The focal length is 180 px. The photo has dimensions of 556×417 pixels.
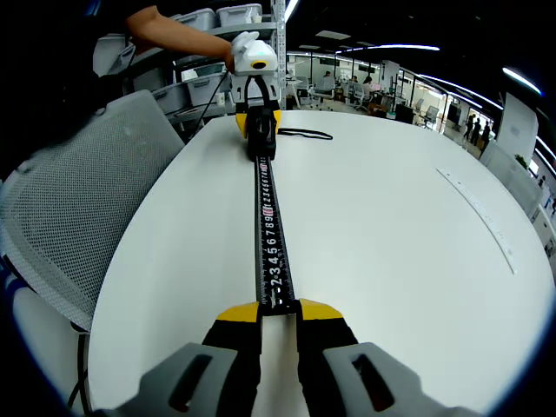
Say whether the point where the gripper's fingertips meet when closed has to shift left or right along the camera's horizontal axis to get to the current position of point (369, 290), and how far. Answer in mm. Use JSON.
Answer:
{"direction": "right", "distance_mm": 69}

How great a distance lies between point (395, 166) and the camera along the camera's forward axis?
11.23 inches

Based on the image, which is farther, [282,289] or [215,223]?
[215,223]

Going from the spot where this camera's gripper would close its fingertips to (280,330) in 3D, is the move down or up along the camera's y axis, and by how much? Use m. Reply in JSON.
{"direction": "down", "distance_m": 0.019}

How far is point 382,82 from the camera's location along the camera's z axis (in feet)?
12.35

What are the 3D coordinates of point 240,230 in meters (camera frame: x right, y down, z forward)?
(-0.041, 0.016, 0.180)

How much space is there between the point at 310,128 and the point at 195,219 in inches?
14.56

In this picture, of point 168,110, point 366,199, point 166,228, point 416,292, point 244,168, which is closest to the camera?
point 416,292

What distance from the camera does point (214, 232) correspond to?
179 mm

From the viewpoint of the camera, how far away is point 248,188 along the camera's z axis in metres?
0.23

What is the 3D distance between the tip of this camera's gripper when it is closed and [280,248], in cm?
4.4

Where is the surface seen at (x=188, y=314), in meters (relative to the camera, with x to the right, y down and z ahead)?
(-0.073, 0.078, 0.115)

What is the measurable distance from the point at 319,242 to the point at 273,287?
0.07m

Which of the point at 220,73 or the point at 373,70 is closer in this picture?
the point at 220,73

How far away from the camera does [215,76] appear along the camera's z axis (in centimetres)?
96.1

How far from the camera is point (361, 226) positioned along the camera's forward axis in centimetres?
18.1

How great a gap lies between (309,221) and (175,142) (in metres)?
0.39

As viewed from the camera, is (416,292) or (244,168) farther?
(244,168)

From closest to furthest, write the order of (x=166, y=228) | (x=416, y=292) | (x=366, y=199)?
(x=416, y=292), (x=166, y=228), (x=366, y=199)

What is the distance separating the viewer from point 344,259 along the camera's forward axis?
153 millimetres

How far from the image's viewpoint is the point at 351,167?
274mm

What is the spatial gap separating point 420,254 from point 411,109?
5301mm

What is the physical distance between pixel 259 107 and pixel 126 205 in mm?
285

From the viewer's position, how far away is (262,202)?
0.647 feet

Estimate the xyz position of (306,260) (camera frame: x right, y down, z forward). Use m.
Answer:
(0.022, 0.039, 0.154)

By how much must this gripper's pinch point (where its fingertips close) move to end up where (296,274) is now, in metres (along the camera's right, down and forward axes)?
(0.009, -0.014, 0.019)

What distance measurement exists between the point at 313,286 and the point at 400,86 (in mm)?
6130
